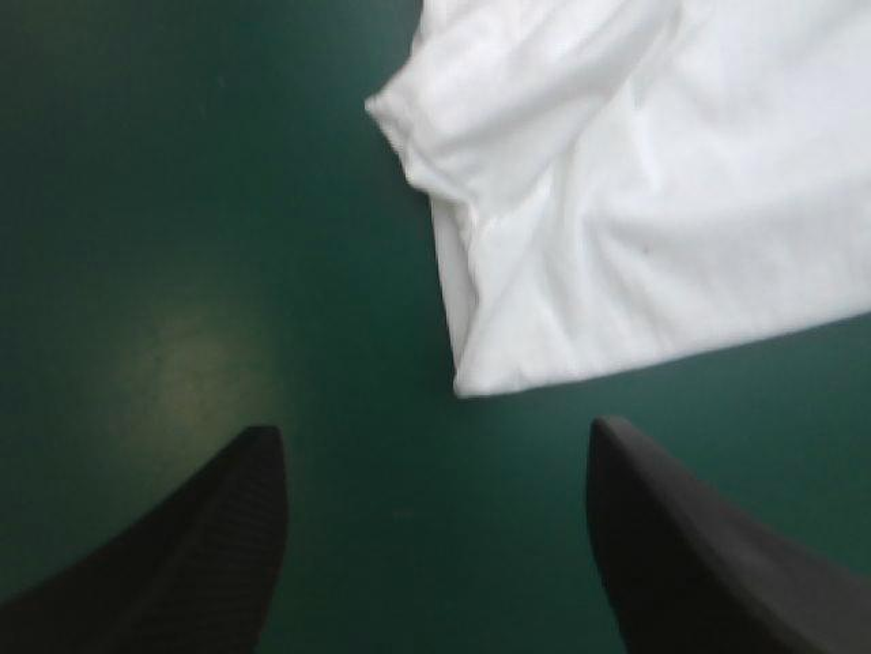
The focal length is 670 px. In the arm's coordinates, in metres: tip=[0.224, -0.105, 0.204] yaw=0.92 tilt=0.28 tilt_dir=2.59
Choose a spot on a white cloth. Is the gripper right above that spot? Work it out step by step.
White cloth: at (643, 170)
Going straight down, the gripper lands at: (444, 345)
Error right in the image ≈ 0.073 m
Error up in the image ≈ 0.062 m
Image right, in the arm's axes = (cos(yaw), sin(yaw)) = (cos(0.92), sin(0.92)) = (0.606, 0.796)
Image up, in the arm's axes = (-sin(yaw), cos(yaw)) = (-0.796, 0.606)
Move = error right × image right + error up × image up = 0.073 × (0.606, 0.796) + 0.062 × (-0.796, 0.606) = (-0.005, 0.096) m
New position = tip + move = (0.224, -0.105) + (-0.005, 0.096) = (0.219, -0.009) m
Length of the move = √((-0.005)² + 0.096²) = 0.096 m
Lined up (within 0.02 m)? 0.096 ≥ 0.02, so no
